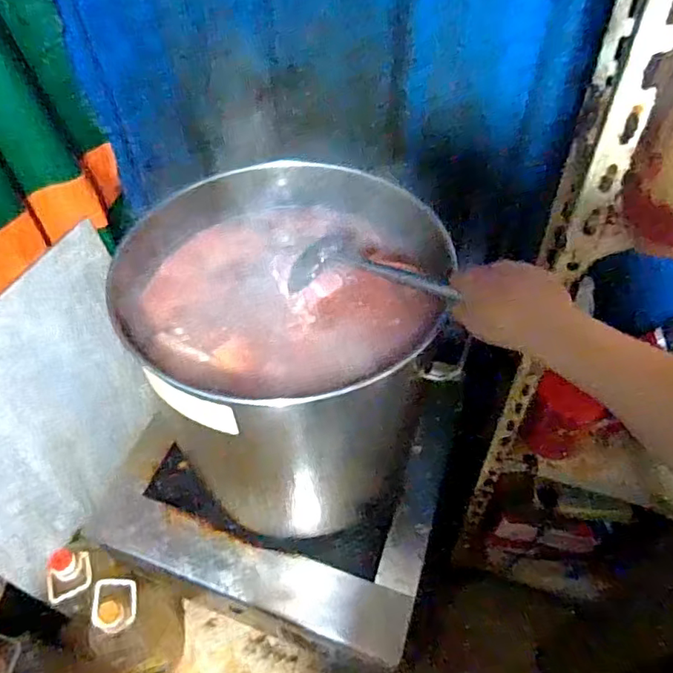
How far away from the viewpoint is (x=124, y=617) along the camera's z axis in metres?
1.069

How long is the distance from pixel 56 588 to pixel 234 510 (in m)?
0.439

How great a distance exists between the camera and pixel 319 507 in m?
1.031

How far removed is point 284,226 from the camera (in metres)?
0.959

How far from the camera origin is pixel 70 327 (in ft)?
3.812

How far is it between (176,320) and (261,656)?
0.929 m

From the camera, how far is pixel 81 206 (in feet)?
3.707

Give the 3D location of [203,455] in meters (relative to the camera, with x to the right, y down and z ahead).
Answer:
(-0.257, 0.229, 1.018)

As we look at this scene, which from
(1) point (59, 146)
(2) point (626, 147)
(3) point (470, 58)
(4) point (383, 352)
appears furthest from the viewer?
(1) point (59, 146)

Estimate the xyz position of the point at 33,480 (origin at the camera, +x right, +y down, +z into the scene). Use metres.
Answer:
(-0.664, 0.315, 1.138)

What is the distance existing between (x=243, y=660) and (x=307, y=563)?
48.5 cm

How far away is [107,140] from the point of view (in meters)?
1.146

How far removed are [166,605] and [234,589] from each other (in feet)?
1.514

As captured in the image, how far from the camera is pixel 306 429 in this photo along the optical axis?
1019 millimetres

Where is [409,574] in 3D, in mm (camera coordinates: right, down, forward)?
(132, 449, 1032)

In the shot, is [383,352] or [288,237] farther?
[288,237]

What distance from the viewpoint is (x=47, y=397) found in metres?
1.148

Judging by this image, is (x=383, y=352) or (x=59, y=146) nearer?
(x=383, y=352)

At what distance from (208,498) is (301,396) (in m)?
0.457

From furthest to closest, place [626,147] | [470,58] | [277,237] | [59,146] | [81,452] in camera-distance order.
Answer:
[81,452]
[59,146]
[277,237]
[470,58]
[626,147]

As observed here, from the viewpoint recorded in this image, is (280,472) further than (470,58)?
Yes

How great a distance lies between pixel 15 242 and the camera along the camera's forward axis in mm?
994

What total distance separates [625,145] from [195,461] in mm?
845
